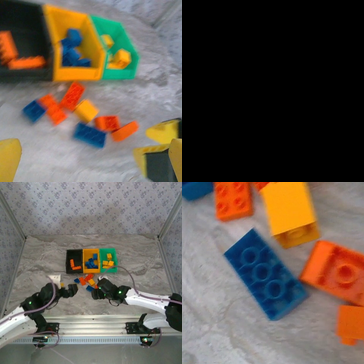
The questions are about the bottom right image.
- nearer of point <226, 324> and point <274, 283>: point <274, 283>
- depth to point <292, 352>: 17 centimeters
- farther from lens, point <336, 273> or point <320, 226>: point <320, 226>
